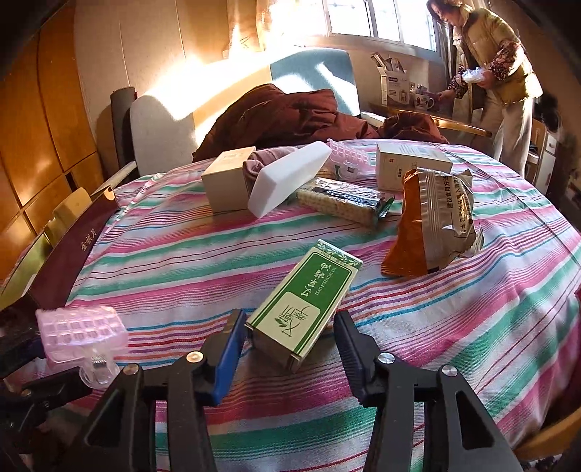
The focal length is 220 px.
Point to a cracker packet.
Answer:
[341, 203]

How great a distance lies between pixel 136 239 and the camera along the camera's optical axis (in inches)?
9.01

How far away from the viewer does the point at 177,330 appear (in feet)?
0.439

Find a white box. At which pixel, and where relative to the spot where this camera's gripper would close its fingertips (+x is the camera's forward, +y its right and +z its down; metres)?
[410, 163], offset (0.096, 0.145, -0.147)

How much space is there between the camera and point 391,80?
0.835m

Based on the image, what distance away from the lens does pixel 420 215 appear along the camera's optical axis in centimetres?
14.7

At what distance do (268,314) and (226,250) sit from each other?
0.361 feet

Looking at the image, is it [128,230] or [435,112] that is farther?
[435,112]

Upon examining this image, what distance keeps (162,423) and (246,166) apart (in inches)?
9.28

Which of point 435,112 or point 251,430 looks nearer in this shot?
point 251,430

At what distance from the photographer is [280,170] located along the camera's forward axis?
181mm

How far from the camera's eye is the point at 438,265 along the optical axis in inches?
5.33

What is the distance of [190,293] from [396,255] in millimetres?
161

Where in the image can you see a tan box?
(227,178)

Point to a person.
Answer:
(498, 73)

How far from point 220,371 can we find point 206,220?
8.15 inches

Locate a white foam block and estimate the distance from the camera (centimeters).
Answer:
[286, 178], 18.9 centimeters

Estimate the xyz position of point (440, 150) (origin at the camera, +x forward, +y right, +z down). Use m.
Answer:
(0.392, 0.353, -0.246)

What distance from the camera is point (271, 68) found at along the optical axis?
2.384 feet

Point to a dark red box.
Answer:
(73, 254)

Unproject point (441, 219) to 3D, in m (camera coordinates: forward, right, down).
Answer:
(0.133, 0.110, -0.026)

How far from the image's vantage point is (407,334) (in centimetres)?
11.4

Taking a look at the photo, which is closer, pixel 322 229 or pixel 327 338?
pixel 327 338
